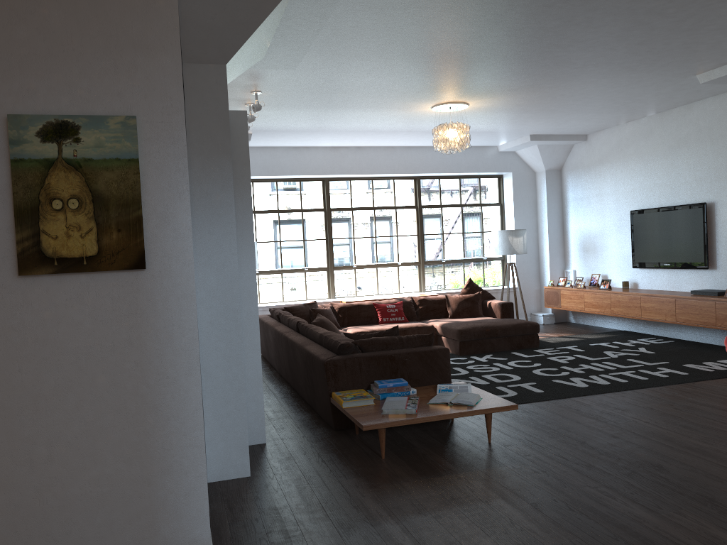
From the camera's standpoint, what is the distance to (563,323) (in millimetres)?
10417

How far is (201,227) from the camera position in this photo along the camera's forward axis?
381 centimetres

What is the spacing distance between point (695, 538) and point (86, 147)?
3.07 metres

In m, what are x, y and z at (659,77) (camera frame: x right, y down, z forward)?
(3.05, -2.01, 6.49)

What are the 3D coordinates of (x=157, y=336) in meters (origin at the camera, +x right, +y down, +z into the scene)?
(-0.82, 0.25, 2.53)

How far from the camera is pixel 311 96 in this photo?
21.4 ft

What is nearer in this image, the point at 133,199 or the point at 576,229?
the point at 133,199

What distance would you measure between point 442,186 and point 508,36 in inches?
224

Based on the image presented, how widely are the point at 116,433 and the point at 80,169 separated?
104cm

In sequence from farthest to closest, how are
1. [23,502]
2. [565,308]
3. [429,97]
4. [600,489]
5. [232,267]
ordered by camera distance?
[565,308]
[429,97]
[232,267]
[600,489]
[23,502]

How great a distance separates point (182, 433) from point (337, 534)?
992mm

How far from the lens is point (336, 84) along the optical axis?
20.0 ft

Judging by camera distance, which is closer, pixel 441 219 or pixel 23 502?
pixel 23 502

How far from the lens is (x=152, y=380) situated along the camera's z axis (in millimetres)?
2524

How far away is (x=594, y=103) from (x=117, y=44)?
6.41 m

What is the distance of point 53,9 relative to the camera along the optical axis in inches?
94.3

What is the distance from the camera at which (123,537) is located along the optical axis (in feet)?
8.21

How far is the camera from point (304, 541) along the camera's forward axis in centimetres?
300

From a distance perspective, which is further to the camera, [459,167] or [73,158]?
[459,167]

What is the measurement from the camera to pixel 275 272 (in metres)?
9.79

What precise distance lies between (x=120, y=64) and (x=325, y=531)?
2305mm

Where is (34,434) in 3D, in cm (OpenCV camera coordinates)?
(-126, 62, 240)

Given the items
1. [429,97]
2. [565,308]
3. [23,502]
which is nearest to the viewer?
[23,502]
